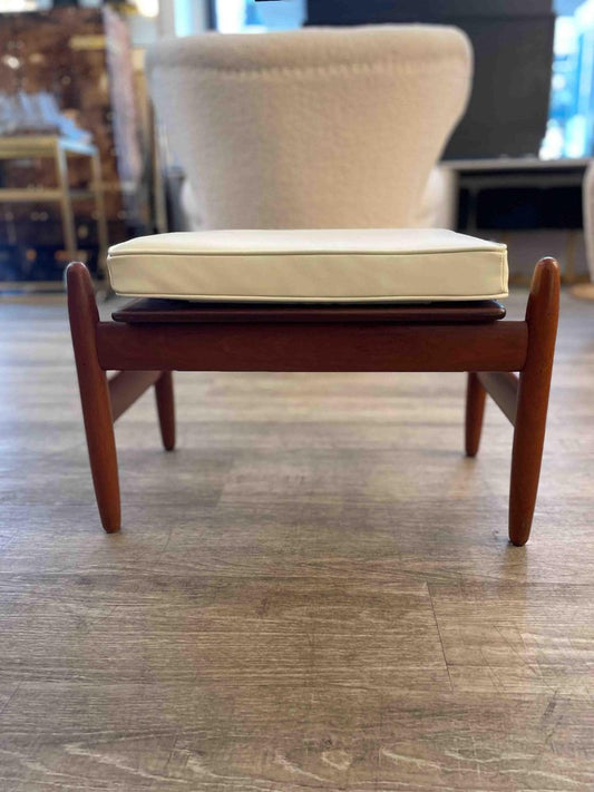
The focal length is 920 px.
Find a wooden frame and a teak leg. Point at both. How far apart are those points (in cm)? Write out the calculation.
Wooden frame: at (318, 349), depth ~ 115.9 cm
Teak leg: at (534, 399), depth ~ 116.8 cm
Gap across the image ~ 28.3 cm
Depth gap = 116.8 - 115.9 = 0.9 cm
Straight-line distance = sqrt(gap across the image**2 + depth gap**2) = sqrt(28.3**2 + 0.9**2) = 28.3 cm
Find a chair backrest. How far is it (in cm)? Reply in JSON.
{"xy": [310, 121], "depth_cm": 188.9}
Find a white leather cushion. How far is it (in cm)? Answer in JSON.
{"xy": [311, 265], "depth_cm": 112.2}
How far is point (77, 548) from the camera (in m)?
1.255
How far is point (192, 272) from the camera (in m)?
1.141
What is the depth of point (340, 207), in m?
2.026
